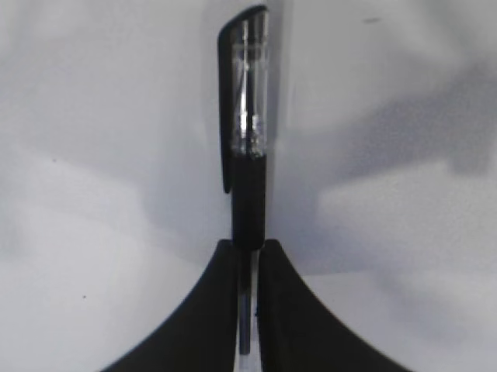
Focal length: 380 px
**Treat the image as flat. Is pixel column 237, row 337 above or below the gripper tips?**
below

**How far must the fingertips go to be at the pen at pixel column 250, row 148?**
0.036 m

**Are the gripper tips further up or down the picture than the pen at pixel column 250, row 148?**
down

